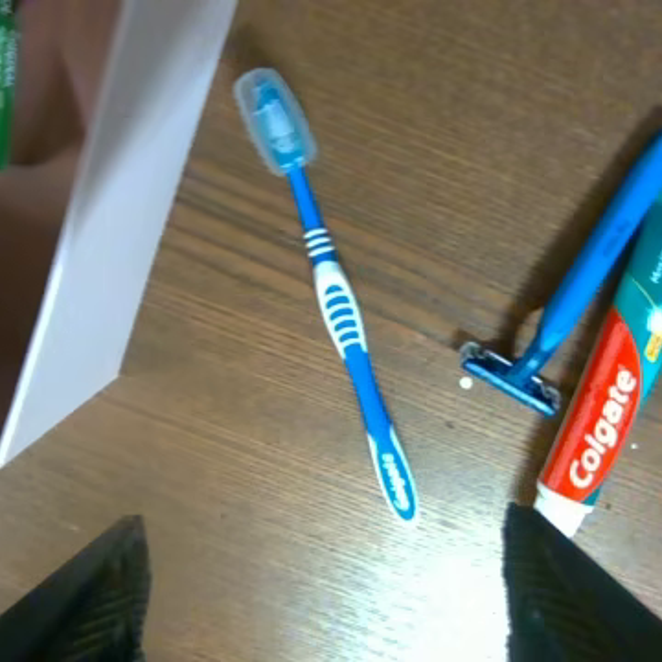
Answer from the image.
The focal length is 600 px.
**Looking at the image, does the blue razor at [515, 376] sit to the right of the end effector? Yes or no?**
Yes.

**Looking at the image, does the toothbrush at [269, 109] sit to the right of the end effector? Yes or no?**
No.

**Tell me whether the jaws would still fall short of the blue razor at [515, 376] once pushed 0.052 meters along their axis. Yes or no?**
Yes.

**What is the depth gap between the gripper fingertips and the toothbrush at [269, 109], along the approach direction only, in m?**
0.147

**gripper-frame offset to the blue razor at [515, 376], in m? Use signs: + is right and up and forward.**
[0.080, -0.040, 0.128]

